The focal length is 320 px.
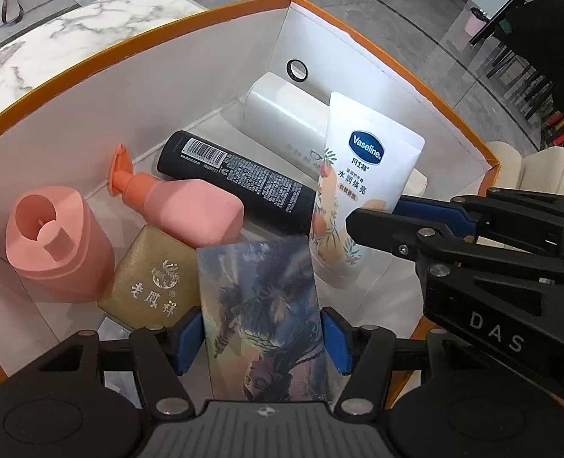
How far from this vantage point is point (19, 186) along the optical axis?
0.14 meters

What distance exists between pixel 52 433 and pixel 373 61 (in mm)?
267

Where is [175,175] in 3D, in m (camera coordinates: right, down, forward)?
(-0.077, -0.039, 0.217)

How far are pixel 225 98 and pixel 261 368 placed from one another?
236 millimetres

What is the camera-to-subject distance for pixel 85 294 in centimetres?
16.3

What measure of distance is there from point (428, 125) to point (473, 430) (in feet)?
0.73

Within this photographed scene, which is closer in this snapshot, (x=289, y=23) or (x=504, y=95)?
(x=289, y=23)

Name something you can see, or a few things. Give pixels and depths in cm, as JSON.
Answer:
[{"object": "Vaseline tube", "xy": [365, 186], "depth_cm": 14.9}, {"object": "gold box", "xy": [155, 283], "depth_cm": 16.1}, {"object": "illustrated card box", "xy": [264, 317], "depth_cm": 13.9}, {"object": "orange-rimmed box", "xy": [96, 63], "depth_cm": 13.3}]

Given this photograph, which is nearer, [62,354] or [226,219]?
[62,354]

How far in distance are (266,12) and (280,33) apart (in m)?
0.04

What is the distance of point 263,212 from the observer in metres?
0.22

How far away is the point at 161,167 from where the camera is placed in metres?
0.21

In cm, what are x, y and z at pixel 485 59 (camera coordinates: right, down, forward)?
(157.2, -130.4, 177.8)

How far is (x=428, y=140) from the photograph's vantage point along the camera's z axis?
223mm

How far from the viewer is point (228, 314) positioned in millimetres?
138

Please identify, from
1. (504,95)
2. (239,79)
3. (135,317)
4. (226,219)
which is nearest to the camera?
(135,317)

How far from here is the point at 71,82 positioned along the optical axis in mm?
127

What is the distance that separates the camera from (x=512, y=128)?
4.578 ft
